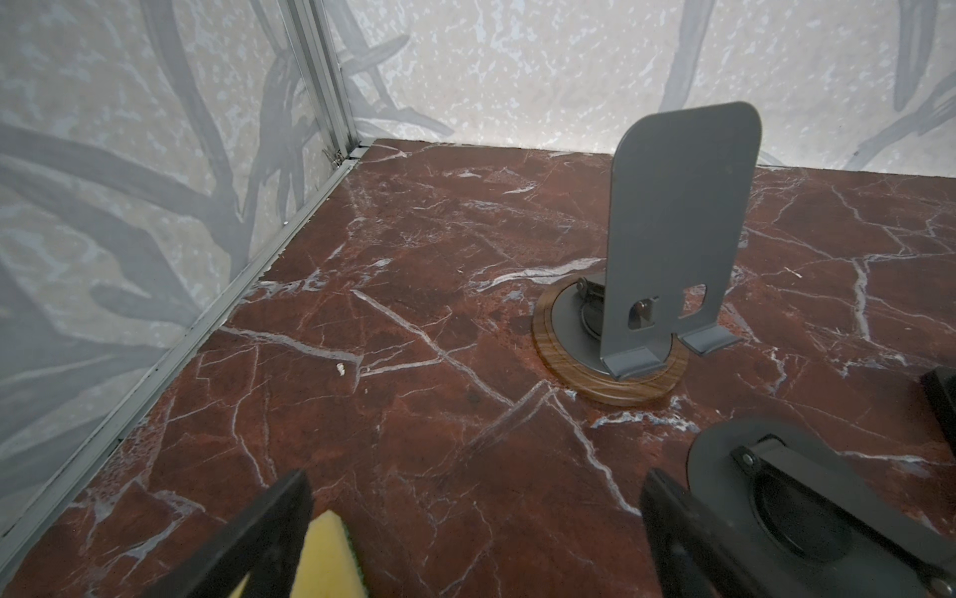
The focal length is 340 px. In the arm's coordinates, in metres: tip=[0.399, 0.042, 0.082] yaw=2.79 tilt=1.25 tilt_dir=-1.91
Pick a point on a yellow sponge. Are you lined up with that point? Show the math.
Yellow sponge: pixel (326, 553)
Going straight down, the gripper lands at: (480, 549)
Offset right in the picture ≈ -0.058 m
Offset up in the picture ≈ -0.003 m
Picture right, in the arm's axes = (cos(yaw), sin(yaw)) = (cos(2.79), sin(2.79)) = (-0.939, 0.344)
Picture up, in the arm's axes = (-sin(yaw), cos(yaw)) = (-0.344, -0.939)
Move = offset right * picture right + offset up * picture up = -0.058 * (-0.939, 0.344) + (-0.003) * (-0.344, -0.939) = (0.055, -0.017) m
Goal = tip + move = (0.399, 0.042) + (0.055, -0.017) = (0.454, 0.025) m
Distance to move = sqrt(0.055^2 + (-0.017)^2) = 0.058 m
Lined up (within 0.02 m)? 0.058 >= 0.02, so no
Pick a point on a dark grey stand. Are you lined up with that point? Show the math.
Dark grey stand: pixel (776, 492)
Going straight down, the gripper lands at: (480, 549)
Offset right in the picture ≈ 0.133 m
Offset up in the picture ≈ 0.016 m
Picture right, in the arm's axes = (cos(yaw), sin(yaw)) = (cos(2.79), sin(2.79)) = (-0.939, 0.344)
Picture up, in the arm's axes = (-sin(yaw), cos(yaw)) = (-0.344, -0.939)
Move = offset right * picture right + offset up * picture up = 0.133 * (-0.939, 0.344) + 0.016 * (-0.344, -0.939) = (-0.130, 0.031) m
Goal = tip + move = (0.399, 0.042) + (-0.130, 0.031) = (0.269, 0.073) m
Distance to move = sqrt((-0.130)^2 + 0.031^2) = 0.134 m
Lined up (within 0.02 m)? 0.134 >= 0.02, so no
